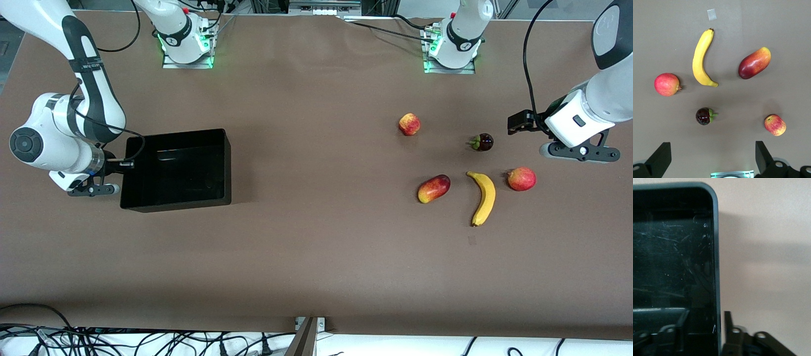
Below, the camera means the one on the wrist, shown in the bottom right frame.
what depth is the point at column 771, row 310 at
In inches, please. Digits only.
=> 9.7
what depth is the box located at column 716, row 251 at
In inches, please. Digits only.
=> 4.6
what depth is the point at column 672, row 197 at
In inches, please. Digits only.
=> 5.0
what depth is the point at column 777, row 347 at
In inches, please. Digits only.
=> 3.8
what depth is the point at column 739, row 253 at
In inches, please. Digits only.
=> 8.5
